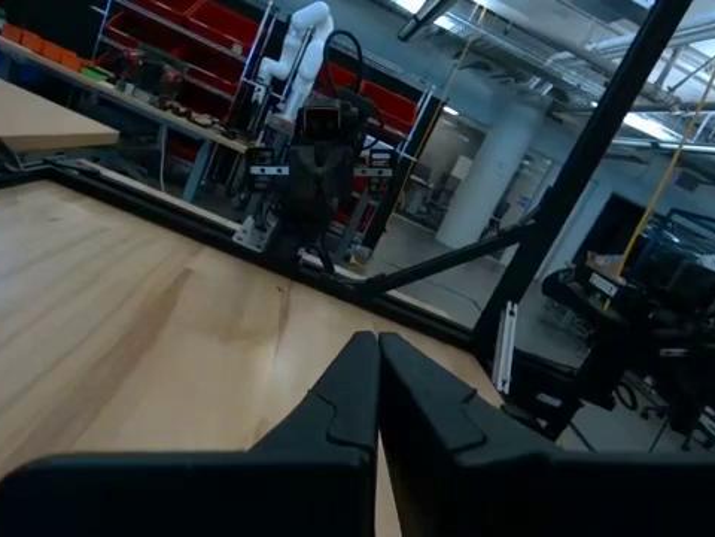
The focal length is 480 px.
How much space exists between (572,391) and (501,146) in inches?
195.93

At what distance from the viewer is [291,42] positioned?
8.915 ft

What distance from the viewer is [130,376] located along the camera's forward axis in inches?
14.96

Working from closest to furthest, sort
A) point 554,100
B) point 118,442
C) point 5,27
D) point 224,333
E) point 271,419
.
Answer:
1. point 118,442
2. point 271,419
3. point 224,333
4. point 5,27
5. point 554,100

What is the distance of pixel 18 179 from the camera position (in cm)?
63.4

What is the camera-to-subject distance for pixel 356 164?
606 millimetres

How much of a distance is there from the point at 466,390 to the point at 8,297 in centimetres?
45.5

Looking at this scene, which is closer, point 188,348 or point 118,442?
point 118,442

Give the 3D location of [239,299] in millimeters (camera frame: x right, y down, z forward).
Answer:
(-151, 39, 609)

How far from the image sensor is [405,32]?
5094mm

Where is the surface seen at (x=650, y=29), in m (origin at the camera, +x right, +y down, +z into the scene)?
(0.415, -0.340, 0.696)

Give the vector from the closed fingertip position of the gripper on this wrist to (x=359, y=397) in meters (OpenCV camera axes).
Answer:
(-0.006, -0.001, -0.037)

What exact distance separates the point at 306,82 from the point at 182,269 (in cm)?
228.5

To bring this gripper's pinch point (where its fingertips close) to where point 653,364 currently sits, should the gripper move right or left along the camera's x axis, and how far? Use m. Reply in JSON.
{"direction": "right", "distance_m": 0.507}

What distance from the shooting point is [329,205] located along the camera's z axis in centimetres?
73.7

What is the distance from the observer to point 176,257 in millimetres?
642

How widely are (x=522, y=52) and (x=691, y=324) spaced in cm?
511.5

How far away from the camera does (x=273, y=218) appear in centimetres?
75.4

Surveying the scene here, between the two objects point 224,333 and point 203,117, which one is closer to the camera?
point 224,333

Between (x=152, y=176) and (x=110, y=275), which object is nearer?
(x=110, y=275)

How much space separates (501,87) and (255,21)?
2.783m

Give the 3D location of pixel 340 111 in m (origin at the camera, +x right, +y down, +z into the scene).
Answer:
(-0.022, -0.197, 0.605)

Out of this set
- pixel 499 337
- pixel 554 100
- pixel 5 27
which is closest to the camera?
pixel 499 337

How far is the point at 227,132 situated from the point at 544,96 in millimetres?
3891

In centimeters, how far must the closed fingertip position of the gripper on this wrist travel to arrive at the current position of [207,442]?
29.1

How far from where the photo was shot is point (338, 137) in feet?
1.991

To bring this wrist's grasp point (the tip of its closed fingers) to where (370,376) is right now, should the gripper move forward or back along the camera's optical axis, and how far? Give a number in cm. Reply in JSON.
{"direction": "back", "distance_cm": 2.9}
